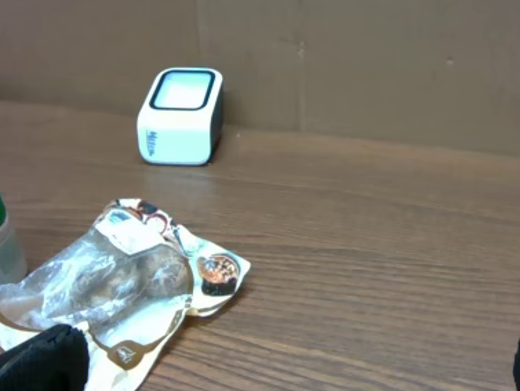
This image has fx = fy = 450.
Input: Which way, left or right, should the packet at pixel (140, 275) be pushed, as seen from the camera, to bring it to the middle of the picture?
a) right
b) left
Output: a
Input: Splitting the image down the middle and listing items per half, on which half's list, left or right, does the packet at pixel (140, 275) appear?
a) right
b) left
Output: b
